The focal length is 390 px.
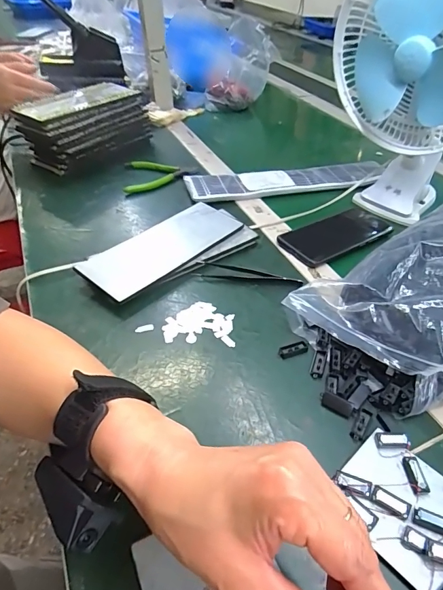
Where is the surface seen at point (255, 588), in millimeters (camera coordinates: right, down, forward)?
(16, 124, 160)

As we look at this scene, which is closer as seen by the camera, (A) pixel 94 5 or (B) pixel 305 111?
(B) pixel 305 111

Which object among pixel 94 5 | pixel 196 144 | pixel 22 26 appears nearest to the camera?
pixel 196 144

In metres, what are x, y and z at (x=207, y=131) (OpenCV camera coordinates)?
(-0.025, -0.392, 0.958)

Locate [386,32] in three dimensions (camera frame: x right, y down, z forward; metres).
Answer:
(0.195, -0.304, 0.444)

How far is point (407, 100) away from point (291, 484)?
49.4cm

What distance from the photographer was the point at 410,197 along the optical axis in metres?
0.560

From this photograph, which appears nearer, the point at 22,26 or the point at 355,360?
the point at 355,360

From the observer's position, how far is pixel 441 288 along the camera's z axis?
0.358 m

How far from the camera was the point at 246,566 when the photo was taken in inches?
6.46

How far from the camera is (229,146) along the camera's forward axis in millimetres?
958

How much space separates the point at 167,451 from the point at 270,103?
996 millimetres

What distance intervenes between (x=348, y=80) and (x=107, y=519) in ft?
1.856

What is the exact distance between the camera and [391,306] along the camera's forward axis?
35.9cm

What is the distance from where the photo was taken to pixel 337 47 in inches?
19.67

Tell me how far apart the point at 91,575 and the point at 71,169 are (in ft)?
1.942

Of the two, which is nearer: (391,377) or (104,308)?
(391,377)

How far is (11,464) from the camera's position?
3.488ft

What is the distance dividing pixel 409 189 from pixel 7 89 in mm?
693

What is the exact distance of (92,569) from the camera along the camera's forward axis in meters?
0.255

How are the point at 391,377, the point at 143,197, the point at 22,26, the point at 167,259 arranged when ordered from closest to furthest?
the point at 391,377
the point at 167,259
the point at 143,197
the point at 22,26

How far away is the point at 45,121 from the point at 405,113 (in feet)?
1.681

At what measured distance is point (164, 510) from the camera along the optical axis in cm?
18.4
